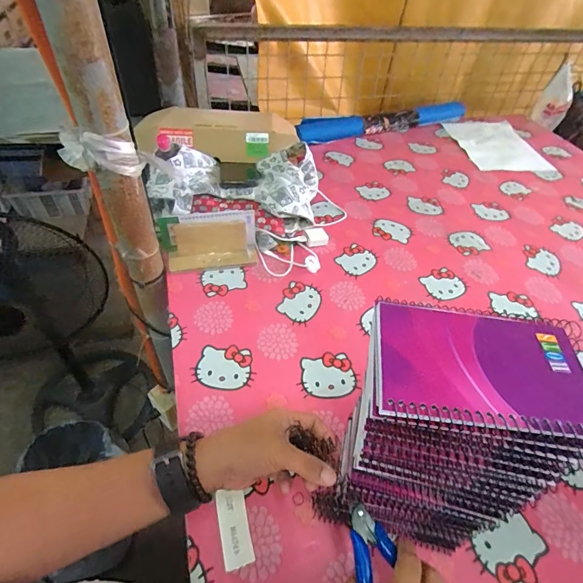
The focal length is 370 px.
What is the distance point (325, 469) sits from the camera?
1.071ft

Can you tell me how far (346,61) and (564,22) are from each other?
0.95 meters

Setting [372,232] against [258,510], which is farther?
[372,232]

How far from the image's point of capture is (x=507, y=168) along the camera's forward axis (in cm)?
101.2

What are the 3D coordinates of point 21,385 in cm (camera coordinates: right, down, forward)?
(-100.9, 35.3, 138.4)

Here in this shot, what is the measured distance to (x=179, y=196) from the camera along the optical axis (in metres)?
0.69

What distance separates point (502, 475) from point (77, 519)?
327 mm

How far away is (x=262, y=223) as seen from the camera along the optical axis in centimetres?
71.3

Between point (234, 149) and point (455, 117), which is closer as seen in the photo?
point (234, 149)

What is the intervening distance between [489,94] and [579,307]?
37.21 inches

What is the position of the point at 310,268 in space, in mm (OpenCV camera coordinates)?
(35, -42, 689)

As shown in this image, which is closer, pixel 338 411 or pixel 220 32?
pixel 338 411

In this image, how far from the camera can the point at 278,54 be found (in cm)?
99.1

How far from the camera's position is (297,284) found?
666 millimetres

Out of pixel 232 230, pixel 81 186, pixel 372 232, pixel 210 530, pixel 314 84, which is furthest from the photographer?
pixel 81 186

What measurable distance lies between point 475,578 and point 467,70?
1333 millimetres

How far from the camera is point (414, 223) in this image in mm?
814

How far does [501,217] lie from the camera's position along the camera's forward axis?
0.85 m

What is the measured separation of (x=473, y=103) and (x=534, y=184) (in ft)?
1.69

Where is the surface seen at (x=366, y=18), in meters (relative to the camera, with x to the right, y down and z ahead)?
(0.236, -0.854, 1.161)

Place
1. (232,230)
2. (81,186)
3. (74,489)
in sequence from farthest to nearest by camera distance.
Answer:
(81,186) → (232,230) → (74,489)

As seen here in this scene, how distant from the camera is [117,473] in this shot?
1.027 feet

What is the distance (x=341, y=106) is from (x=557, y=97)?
0.74 m
